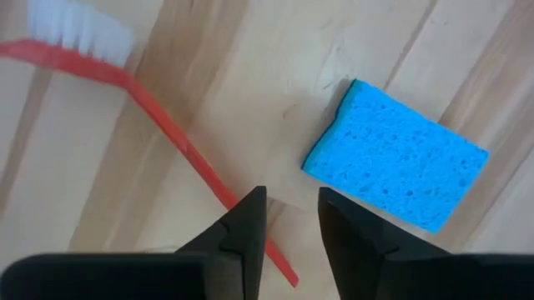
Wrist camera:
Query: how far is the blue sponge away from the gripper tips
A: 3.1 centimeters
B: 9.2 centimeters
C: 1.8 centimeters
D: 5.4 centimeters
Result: B
